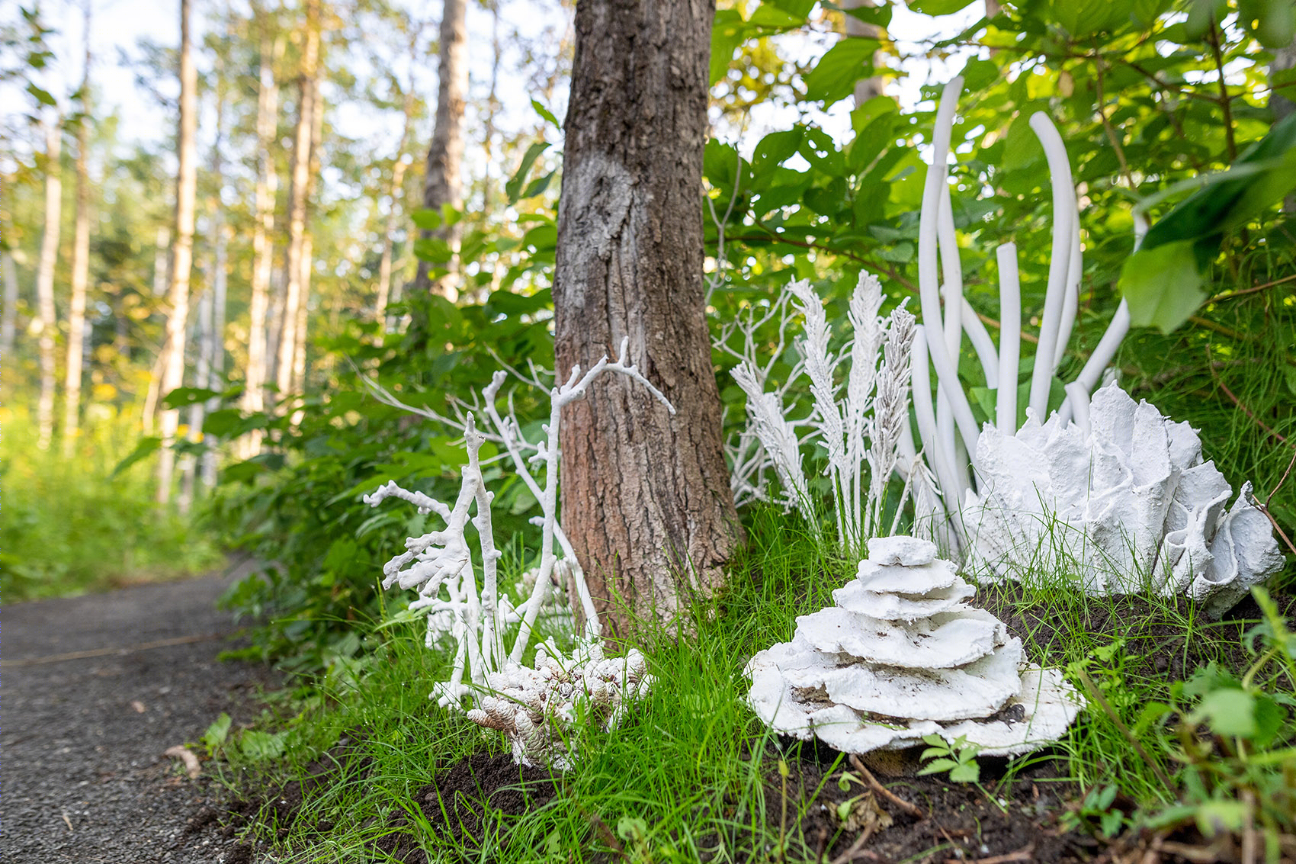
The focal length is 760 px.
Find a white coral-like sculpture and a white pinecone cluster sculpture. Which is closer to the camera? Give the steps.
White coral-like sculpture: pixel (492, 612), depth ≈ 85.0 cm
White pinecone cluster sculpture: pixel (909, 667), depth ≈ 64.7 cm
Compare the depths: 64.7 < 85.0
Closer: white pinecone cluster sculpture
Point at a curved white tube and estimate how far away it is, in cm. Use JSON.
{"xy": [931, 268], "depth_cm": 95.7}
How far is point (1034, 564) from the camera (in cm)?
81.3
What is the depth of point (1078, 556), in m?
0.796
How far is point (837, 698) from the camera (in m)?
0.645
